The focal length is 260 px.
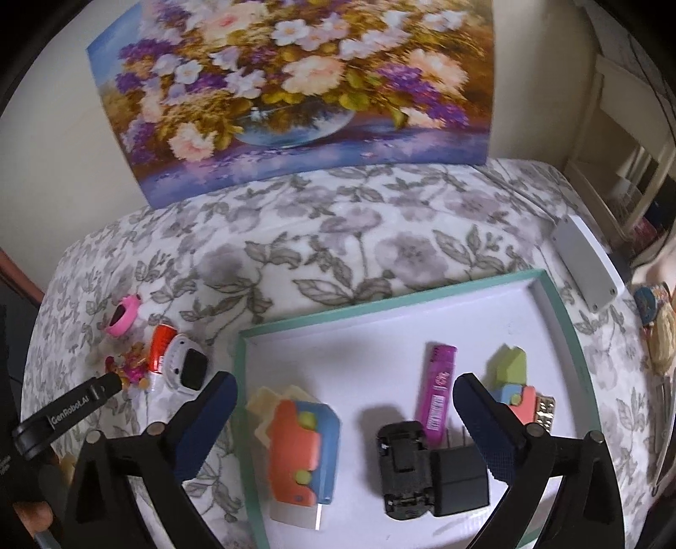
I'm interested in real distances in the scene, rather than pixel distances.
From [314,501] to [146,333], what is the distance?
0.269 meters

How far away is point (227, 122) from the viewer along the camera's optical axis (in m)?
0.273

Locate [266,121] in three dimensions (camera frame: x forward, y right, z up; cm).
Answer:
(28.0, -10.2, 23.6)

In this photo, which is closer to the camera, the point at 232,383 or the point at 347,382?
the point at 232,383

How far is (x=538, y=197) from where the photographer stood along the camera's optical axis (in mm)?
280

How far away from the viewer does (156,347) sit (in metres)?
0.212

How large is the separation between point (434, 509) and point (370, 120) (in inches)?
16.02

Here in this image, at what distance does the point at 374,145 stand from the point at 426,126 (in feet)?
0.252

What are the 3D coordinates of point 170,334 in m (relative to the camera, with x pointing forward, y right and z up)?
(0.225, -0.178, -0.039)

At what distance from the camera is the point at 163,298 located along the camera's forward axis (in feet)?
0.857

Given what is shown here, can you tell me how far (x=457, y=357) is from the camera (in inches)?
7.75

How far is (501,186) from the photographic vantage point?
294mm

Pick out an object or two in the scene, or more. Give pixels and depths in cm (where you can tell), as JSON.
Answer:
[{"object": "white box", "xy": [587, 262]}, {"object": "black charger", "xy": [459, 479], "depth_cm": 12.9}, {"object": "teal-rimmed white tray", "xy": [554, 298], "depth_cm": 18.5}, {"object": "purple lighter", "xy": [437, 393], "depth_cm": 17.6}, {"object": "flower painting", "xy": [292, 89], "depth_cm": 24.5}, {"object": "black toy car", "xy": [404, 469], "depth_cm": 14.1}]

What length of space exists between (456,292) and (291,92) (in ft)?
0.998

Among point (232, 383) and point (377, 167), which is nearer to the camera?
point (232, 383)

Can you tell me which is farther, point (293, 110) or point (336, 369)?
point (293, 110)

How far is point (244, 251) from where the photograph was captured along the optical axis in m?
0.273

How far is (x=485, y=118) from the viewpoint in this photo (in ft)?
0.836
